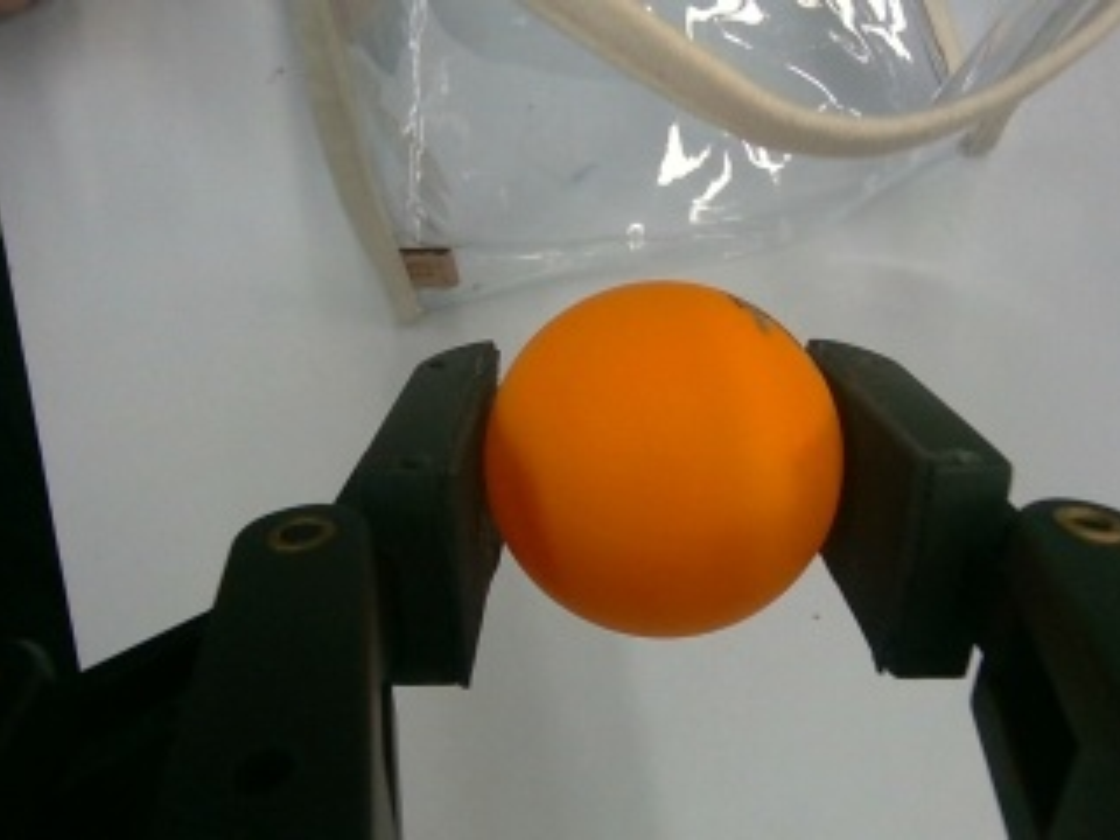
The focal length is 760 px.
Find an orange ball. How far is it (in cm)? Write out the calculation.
Location: (663, 439)
Endpoints: (504, 379), (820, 537)
Size in pixels = √((820 - 504)² + (537 - 379)²) = 353 px
Actual size ≈ 4.2 cm
Distance from the camera = focal length · actual size / size in pixels = 760 · 4.2 / 353 = 9.0 cm
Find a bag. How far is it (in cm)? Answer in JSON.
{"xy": [565, 134], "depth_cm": 31.5}
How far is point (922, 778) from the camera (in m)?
0.290
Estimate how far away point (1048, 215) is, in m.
0.304
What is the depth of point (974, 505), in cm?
7.5
